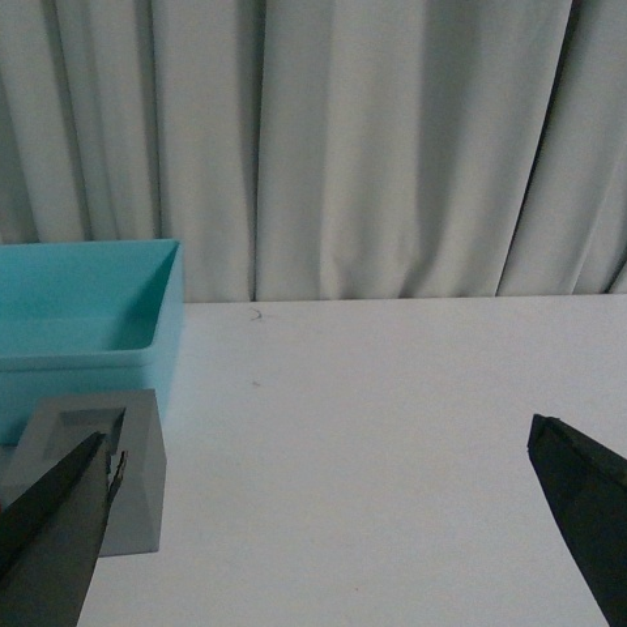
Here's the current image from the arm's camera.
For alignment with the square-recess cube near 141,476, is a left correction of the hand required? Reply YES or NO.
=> YES
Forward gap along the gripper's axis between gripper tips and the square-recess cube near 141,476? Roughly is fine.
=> 16 cm
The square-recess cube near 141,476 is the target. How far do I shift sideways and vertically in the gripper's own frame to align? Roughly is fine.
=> 8 cm to the left; 18 cm down
